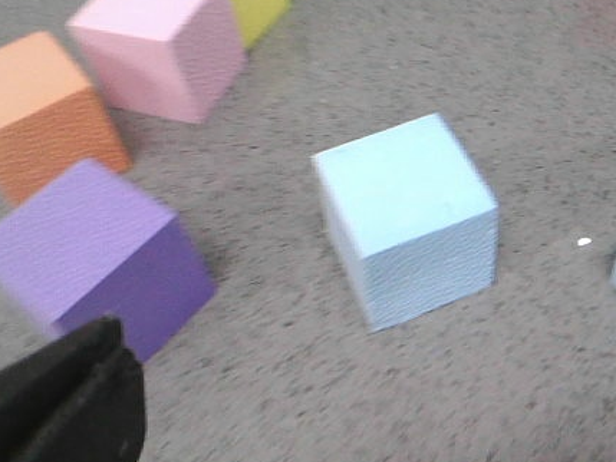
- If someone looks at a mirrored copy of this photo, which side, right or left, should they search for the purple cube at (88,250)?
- right
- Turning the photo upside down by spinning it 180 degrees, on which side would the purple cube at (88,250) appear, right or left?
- right
